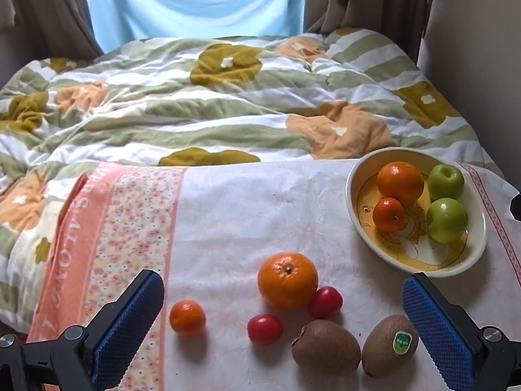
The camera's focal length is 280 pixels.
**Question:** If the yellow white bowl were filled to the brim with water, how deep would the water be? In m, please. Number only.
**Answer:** 0.029

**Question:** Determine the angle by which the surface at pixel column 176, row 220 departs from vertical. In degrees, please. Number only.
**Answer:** 90

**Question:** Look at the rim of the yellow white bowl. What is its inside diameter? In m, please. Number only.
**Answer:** 0.187

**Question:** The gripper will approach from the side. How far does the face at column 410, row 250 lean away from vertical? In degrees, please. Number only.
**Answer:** 88

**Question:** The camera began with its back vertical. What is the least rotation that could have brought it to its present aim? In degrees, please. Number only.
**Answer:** 51

